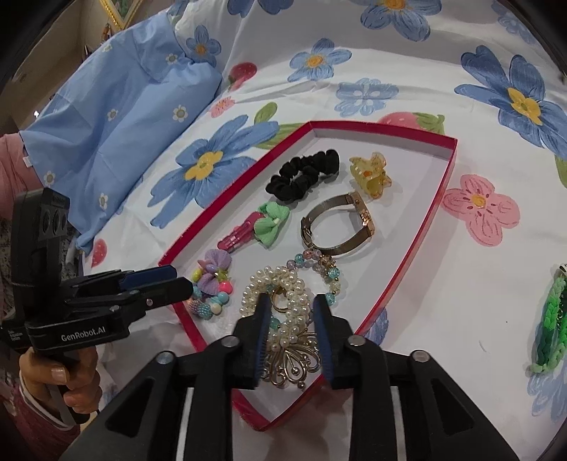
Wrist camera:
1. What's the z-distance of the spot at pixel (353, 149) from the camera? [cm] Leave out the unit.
24.2
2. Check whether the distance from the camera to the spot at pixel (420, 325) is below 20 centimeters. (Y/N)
Y
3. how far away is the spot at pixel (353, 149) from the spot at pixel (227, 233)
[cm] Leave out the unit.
18.1
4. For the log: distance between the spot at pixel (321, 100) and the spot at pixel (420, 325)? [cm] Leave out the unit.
37.6
